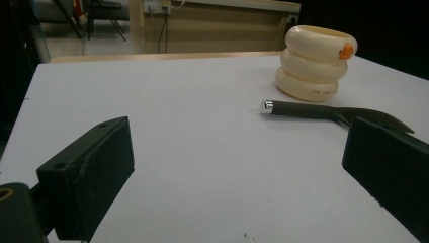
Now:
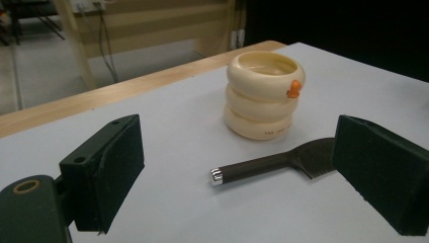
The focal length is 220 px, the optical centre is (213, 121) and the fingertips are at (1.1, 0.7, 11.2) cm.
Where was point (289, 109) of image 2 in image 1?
[338, 74]
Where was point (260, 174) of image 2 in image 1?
[305, 116]
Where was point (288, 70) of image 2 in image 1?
[342, 36]
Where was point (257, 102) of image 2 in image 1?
[310, 60]
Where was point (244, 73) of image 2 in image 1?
[302, 34]
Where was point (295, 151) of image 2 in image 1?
[339, 109]
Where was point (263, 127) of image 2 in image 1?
[311, 86]
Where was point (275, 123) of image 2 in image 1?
[323, 84]
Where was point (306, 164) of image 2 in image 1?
[347, 118]
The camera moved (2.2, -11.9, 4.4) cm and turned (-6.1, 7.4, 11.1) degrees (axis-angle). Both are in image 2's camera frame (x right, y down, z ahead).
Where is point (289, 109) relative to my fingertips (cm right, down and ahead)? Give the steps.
In image 1: (338, 74)
Lens distortion: small
Corrected for the turn = (338, 74) rotated by (6.1, -7.4, -11.1) degrees = (293, 32)
Parallax in y = 32 - 109 = -77 px
Pixels from centre = 32 - 121 = -89 px
Depth = (focal length * move down - pixels from centre * move ahead) / parallax = (220 * (-11.9) - (-89) * 4.4) / (-77) = (-2618 - (-391.6)) / (-77) = -2226.4 / (-77) = 28.9 cm
Right of the camera = (x - centre x) * depth / focal length = (289 - 213) * 28.9 / 220 = 10.0 cm
Down from the camera = (y - centre y) * depth / focal length = (109 - 121) * 28.9 / 220 = -1.6 cm
From the fingertips = (right, down, depth) - fingertips = (10.0, -1.6, 28.9) - (1.1, 0.7, 11.2) = (8.9, -2.3, 17.7) cm
Between the fingers? no
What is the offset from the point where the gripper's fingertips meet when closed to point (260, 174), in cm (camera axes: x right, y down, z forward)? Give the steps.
In image 1: (305, 116)
Lens distortion: small
Corrected for the turn = (305, 116) rotated by (6.1, -7.4, -11.1) degrees = (269, 79)
Parallax in y = 79 - 174 = -95 px
Pixels from centre = 79 - 121 = -42 px
Depth = (focal length * move down - pixels from centre * move ahead) / parallax = (220 * (-11.9) - (-42) * 4.4) / (-95) = (-2618 - (-184.8)) / (-95) = -2433.2 / (-95) = 25.6 cm
Right of the camera = (x - centre x) * depth / focal length = (260 - 213) * 25.6 / 220 = 5.5 cm
Down from the camera = (y - centre y) * depth / focal length = (174 - 121) * 25.6 / 220 = 6.2 cm
From the fingertips = (right, down, depth) - fingertips = (5.5, 6.2, 25.6) - (1.1, 0.7, 11.2) = (4.4, 5.5, 14.4) cm
Between the fingers? no
